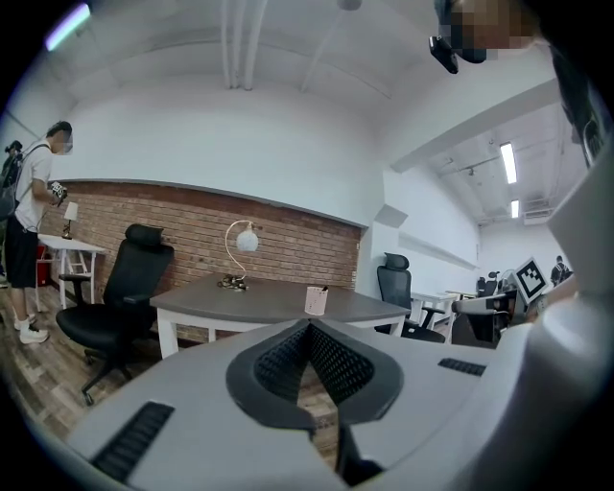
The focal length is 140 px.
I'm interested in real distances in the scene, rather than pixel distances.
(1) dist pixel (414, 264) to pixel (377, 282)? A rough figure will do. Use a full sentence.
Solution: The distance of pixel (414, 264) from pixel (377, 282) is about 1.0 m.
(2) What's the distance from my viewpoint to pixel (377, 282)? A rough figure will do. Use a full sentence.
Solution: Relative to the camera, pixel (377, 282) sits at a depth of 1.4 m.
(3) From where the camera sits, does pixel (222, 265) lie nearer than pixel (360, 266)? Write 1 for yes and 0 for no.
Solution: 1
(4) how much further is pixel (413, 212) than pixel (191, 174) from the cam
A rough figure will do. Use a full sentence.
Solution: Along the optical axis, pixel (413, 212) is offset behind pixel (191, 174) by 0.9 m.
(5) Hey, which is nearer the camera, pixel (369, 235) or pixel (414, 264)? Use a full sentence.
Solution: From the camera's viewpoint, the closer of pixel (369, 235) and pixel (414, 264) is pixel (369, 235).
